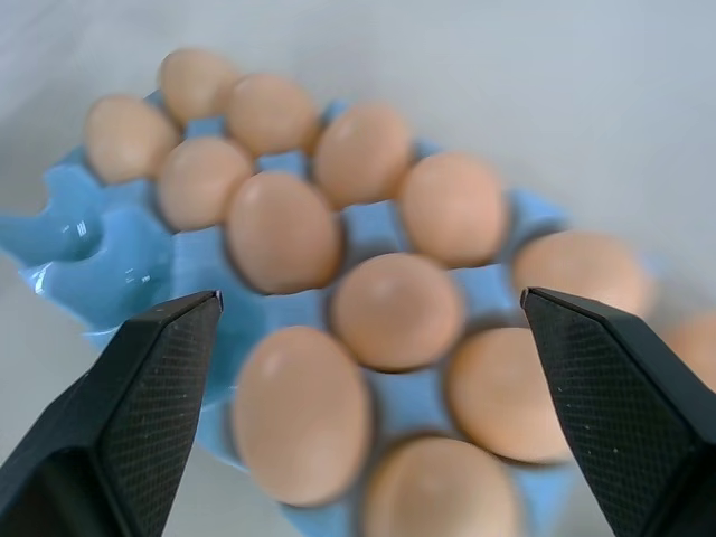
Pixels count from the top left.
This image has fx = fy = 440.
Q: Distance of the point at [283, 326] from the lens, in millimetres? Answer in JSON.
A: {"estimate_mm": 149}
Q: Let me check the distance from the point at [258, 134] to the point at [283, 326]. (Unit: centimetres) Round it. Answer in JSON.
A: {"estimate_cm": 9}
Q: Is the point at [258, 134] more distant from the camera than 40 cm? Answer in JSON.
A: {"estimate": false}
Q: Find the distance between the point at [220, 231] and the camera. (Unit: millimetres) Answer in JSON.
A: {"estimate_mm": 176}
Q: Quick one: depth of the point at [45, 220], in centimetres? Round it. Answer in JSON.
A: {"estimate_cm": 19}
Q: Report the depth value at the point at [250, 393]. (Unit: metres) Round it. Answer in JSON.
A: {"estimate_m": 0.12}
